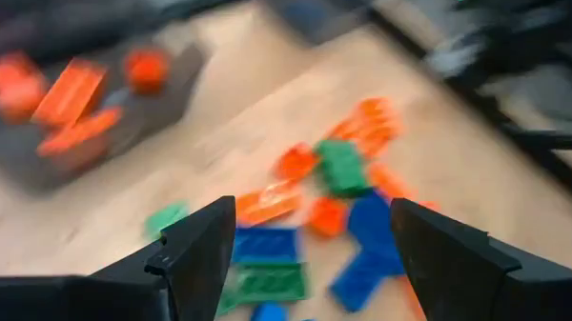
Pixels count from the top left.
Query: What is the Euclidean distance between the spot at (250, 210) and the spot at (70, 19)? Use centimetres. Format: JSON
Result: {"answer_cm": 24.9}
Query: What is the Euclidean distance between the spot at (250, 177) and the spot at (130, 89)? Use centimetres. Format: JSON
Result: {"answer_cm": 16.3}
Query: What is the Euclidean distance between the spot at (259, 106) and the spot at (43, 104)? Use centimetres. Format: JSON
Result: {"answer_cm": 22.3}
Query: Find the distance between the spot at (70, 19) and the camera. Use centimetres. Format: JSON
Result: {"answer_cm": 28.9}
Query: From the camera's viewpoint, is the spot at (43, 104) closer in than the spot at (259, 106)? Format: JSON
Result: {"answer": true}
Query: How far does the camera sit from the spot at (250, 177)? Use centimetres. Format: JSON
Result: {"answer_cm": 33.8}
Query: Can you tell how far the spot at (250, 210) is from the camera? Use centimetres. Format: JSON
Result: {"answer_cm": 29.8}
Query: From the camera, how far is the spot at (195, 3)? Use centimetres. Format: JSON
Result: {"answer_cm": 43.2}
